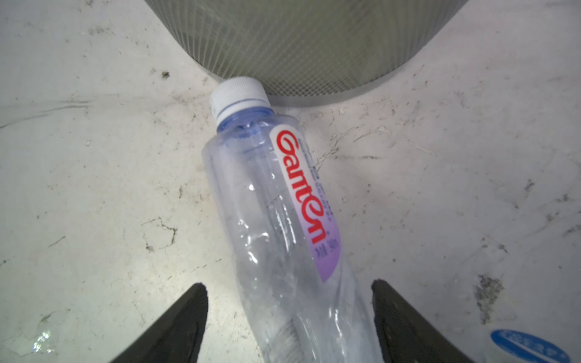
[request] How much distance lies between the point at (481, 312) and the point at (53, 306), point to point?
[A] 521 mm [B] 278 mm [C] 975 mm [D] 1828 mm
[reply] B
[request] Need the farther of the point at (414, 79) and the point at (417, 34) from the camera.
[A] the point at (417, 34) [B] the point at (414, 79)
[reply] B
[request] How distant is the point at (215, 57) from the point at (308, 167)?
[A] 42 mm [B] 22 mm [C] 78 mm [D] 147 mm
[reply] C
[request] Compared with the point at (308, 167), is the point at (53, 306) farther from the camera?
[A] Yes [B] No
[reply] A
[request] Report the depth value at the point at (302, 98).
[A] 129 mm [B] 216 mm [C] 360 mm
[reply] A
